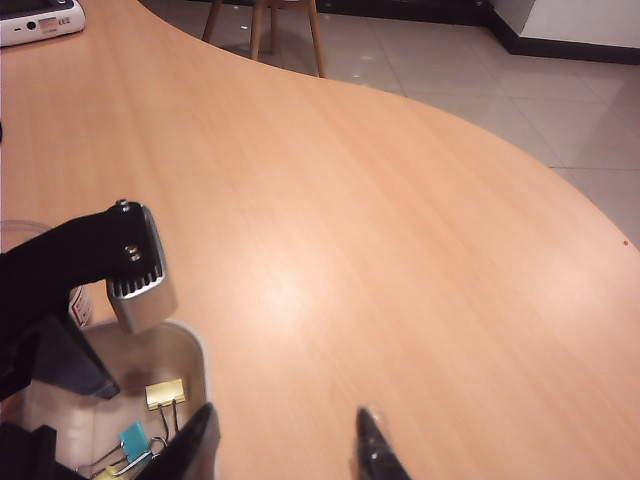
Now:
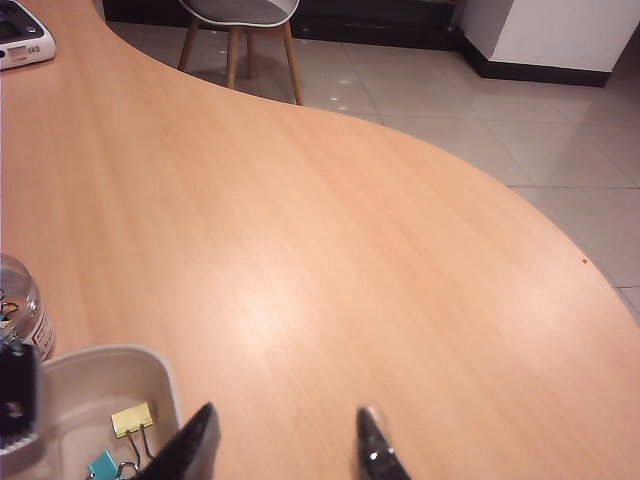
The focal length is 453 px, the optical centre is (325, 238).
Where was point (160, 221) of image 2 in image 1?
[192, 195]
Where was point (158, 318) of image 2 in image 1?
[193, 291]
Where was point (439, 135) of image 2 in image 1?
[466, 113]
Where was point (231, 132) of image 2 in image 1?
[261, 106]
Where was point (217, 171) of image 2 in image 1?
[248, 145]
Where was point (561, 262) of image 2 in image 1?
[601, 244]
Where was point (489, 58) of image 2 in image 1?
[519, 34]
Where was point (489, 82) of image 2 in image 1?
[518, 59]
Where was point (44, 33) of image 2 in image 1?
[74, 4]
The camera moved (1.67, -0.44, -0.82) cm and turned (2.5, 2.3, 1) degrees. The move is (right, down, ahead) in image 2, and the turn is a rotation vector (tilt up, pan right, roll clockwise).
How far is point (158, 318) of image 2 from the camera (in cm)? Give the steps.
Match in image 1: (193, 291)
Lens distortion: small
Without the rotation = (193, 291) rotated by (-2.5, -2.3, -1) degrees = (173, 314)
Parallax in x = 173 - 158 = 15 px
Pixels from centre = 173 - 325 = -152 px
Depth = (focal length * move right - pixels from centre * move ahead) / parallax = (453 * 1.67 - (-152) * (-0.82)) / 15 = (756.51 - 124.64) / 15 = 631.87 / 15 = 42.1 cm
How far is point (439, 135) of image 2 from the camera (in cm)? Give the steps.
Match in image 1: (466, 113)
Lens distortion: small
Without the rotation = (466, 113) rotated by (-2.5, -2.3, -1) degrees = (443, 133)
Parallax in x = 443 - 439 = 4 px, too small to triangulate
Depth by eye: about 235.6 cm
